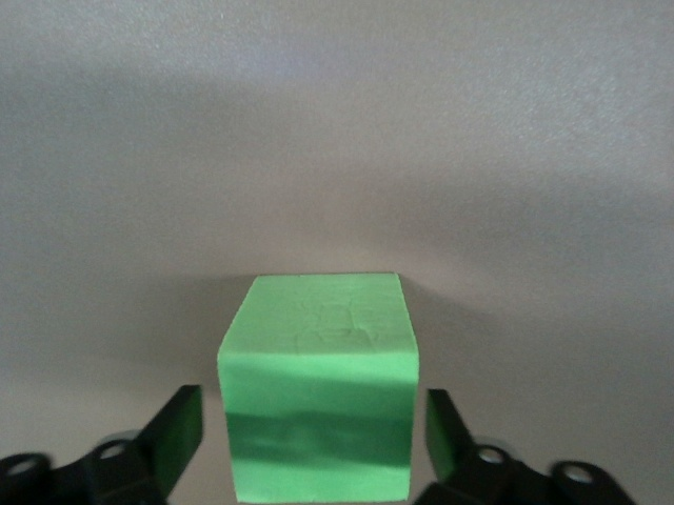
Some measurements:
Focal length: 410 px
TCP correction for the green block near (319,355) (centimetres; positive means right and down): (0, -4)
